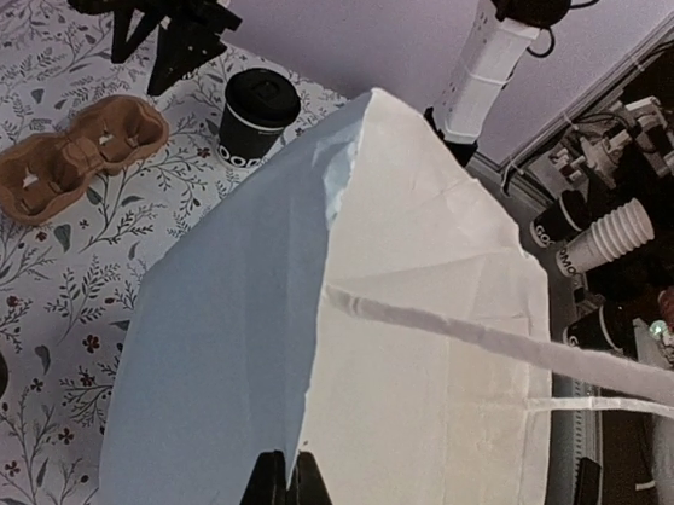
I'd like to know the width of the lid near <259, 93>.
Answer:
3 in
